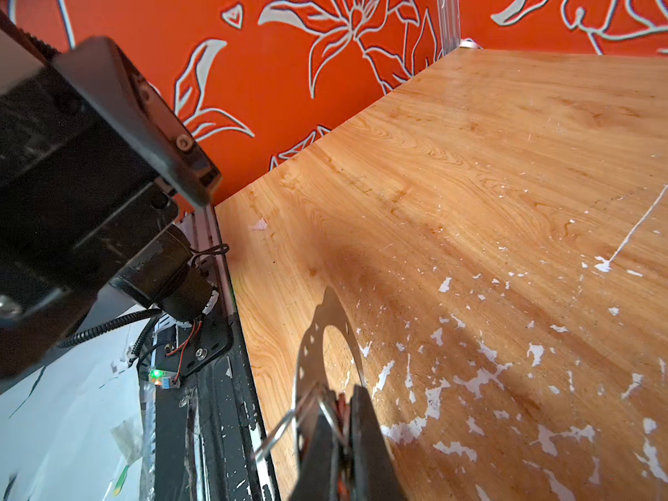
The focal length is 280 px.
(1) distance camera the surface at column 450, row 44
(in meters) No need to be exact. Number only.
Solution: 0.72
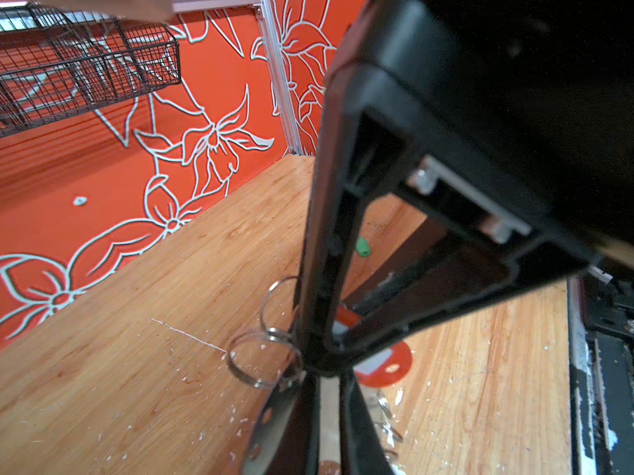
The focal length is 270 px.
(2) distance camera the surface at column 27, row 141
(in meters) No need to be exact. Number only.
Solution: 0.45
